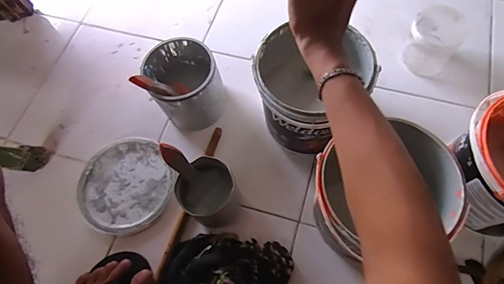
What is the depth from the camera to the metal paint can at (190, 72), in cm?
64.6
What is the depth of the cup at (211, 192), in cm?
56.2
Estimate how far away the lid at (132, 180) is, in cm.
62.7
